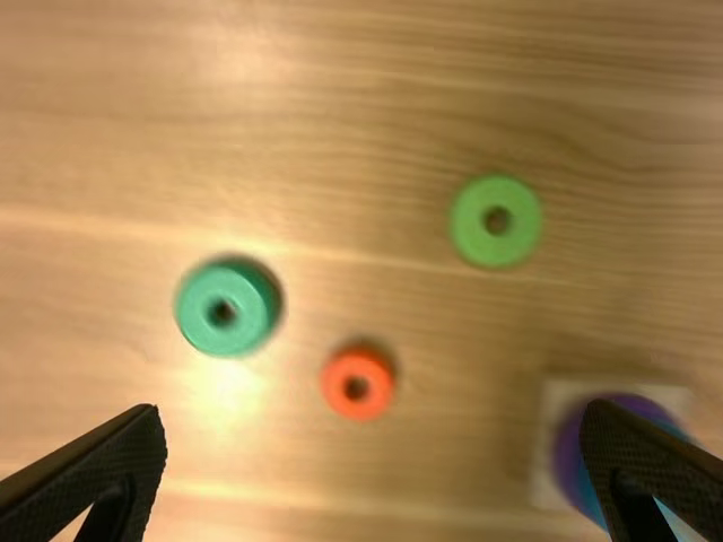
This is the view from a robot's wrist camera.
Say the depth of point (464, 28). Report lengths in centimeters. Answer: Estimated at 24.5 cm.
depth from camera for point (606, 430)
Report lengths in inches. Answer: Looks like 2.9 in.
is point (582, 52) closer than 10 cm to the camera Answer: no
